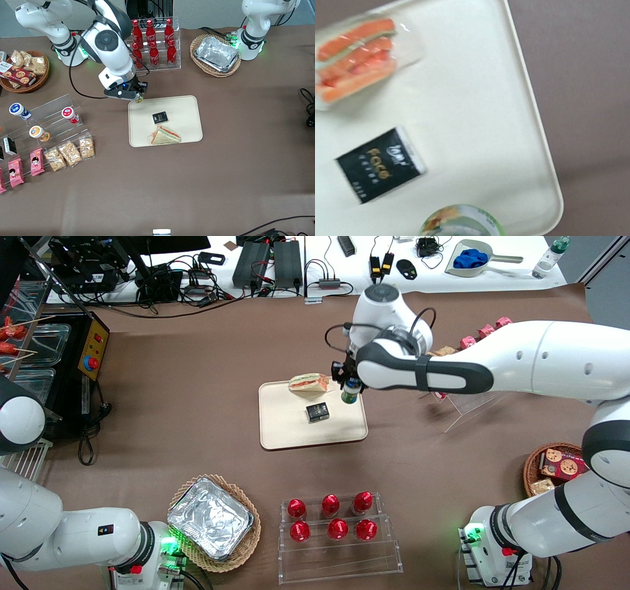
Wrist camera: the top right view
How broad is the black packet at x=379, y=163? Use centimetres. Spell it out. seven centimetres
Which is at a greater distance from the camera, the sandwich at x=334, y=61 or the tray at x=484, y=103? the tray
